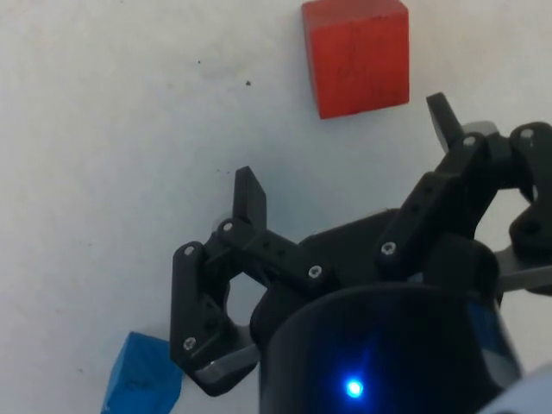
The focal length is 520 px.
the blue cube @ [141, 374] camera range: 41 cm
distance between the blue cube @ [141, 374] and the red cube @ [356, 55]: 29 cm
3D distance between the point at [199, 134] and the point at [400, 103]: 13 cm
farther of the point at [121, 120] and the red cube @ [356, 55]: the point at [121, 120]
viewer distance to the point at [400, 103]: 28 cm
